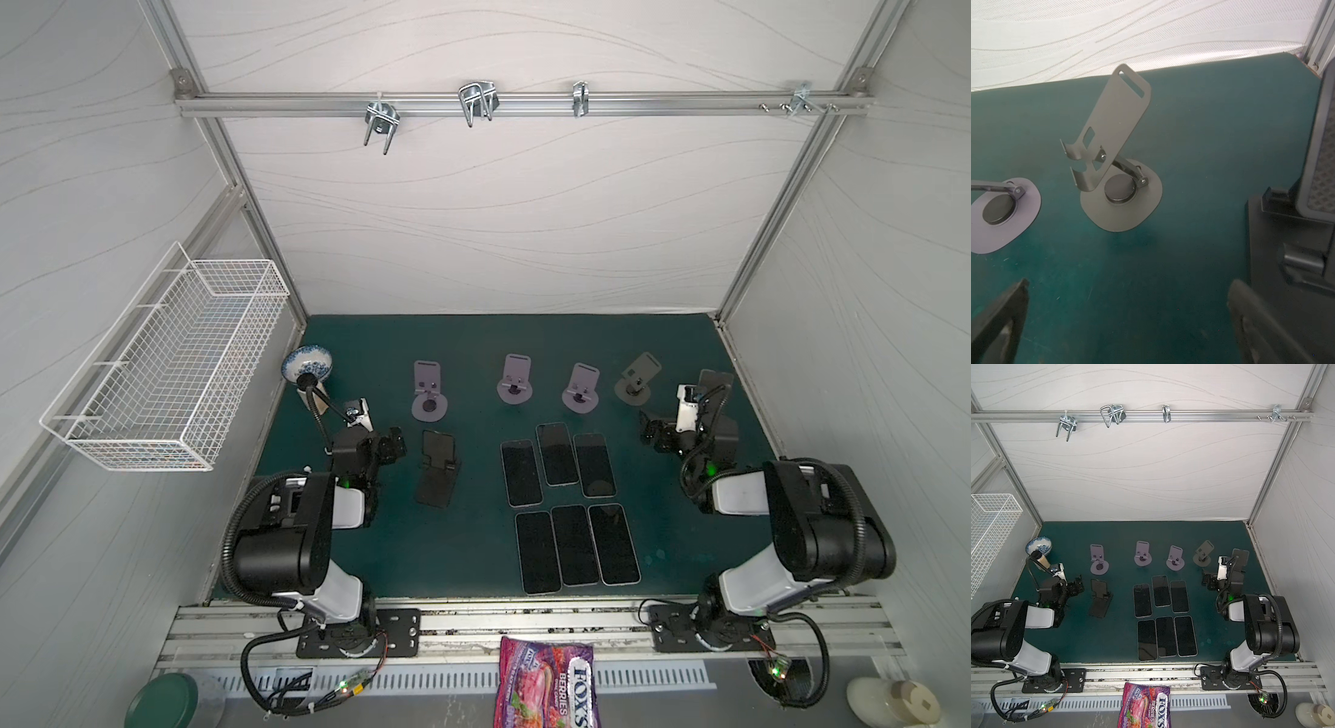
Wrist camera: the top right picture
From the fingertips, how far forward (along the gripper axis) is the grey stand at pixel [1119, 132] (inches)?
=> 3.1
